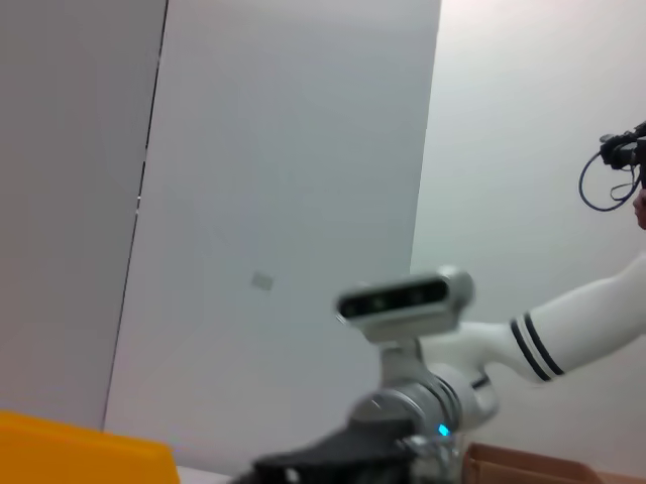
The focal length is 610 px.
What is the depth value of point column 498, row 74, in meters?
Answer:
approximately 2.771 m
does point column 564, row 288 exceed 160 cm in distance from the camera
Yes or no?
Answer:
yes
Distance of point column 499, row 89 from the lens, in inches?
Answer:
approximately 108.9 in
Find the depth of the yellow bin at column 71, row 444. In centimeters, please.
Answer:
approximately 50.0 cm
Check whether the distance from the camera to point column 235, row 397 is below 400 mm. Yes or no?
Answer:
no
